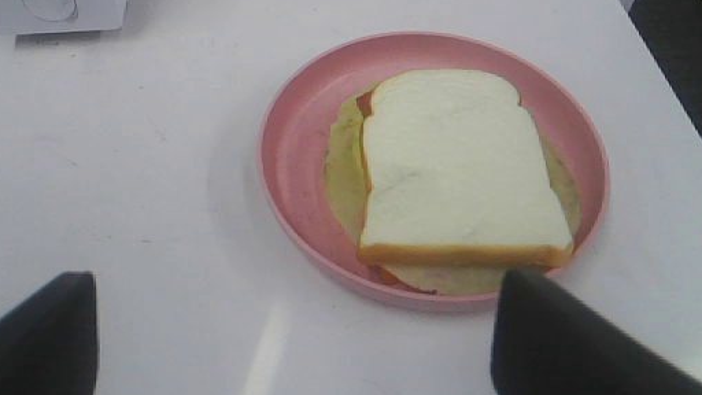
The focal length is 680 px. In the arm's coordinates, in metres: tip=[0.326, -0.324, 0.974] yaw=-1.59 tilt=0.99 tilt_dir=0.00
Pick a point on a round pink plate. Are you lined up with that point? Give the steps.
Round pink plate: at (294, 135)
Spot straight below the gripper: below the picture
Error right in the picture: about -0.002 m
Error up in the picture: about 0.224 m
Picture right, in the arm's axes = (cos(yaw), sin(yaw)) = (cos(-1.59), sin(-1.59)) = (-0.019, -1.000)
Picture up, in the arm's axes = (-sin(yaw), cos(yaw)) = (1.000, -0.019)
Move = error right * picture right + error up * picture up = -0.002 * (-0.019, -1.000) + 0.224 * (1.000, -0.019) = (0.224, -0.002) m
Target = tip + move = (0.326, -0.324) + (0.224, -0.002) = (0.550, -0.326) m
Length of the move = sqrt(0.224^2 + (-0.002)^2) = 0.224 m
Lined up (within 0.02 m)? 0.224 >= 0.02, so no
